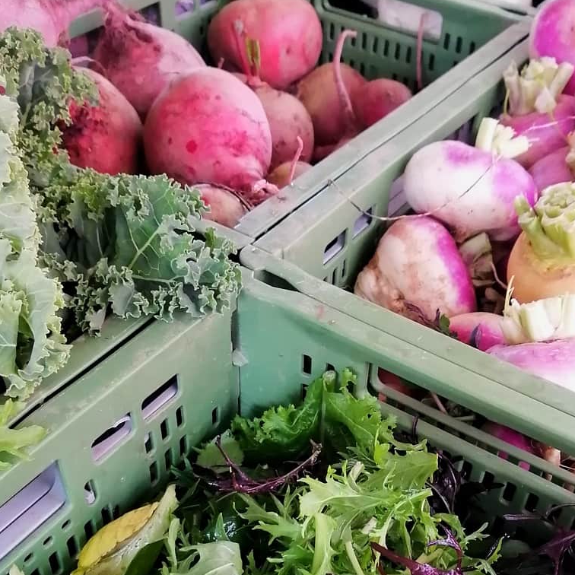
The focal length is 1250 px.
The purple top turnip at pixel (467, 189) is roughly 0.08 m across.
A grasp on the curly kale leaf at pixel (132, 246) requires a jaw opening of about 0.11 m.
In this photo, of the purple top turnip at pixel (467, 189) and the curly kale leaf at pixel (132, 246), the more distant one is the purple top turnip.
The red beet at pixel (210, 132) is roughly 0.08 m across.
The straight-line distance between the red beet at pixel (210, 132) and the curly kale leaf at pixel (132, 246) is 0.18 m.
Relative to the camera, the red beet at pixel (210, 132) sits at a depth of 0.79 m.
